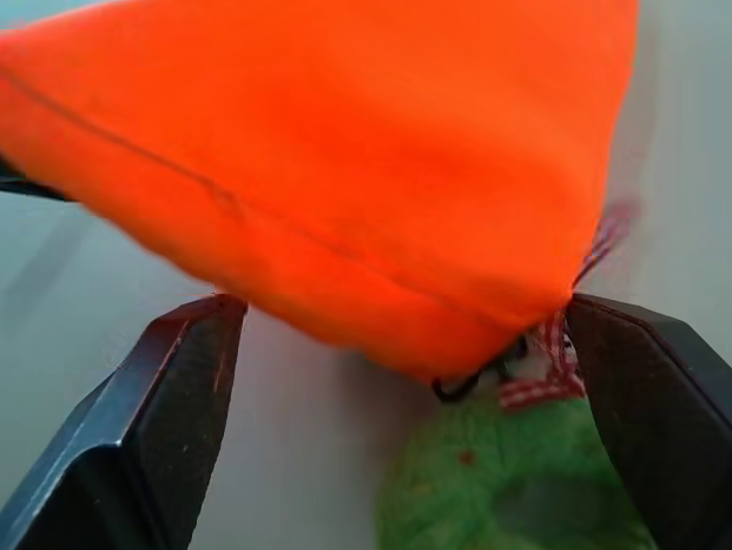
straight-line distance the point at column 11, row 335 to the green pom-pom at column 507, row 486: 155 millimeters
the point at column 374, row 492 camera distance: 111 millimeters
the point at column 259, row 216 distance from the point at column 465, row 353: 45 millimeters
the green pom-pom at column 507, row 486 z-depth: 96 millimeters
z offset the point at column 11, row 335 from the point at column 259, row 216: 74 millimeters
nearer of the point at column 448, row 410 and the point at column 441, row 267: The point at column 441, row 267
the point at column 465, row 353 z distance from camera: 89 millimeters
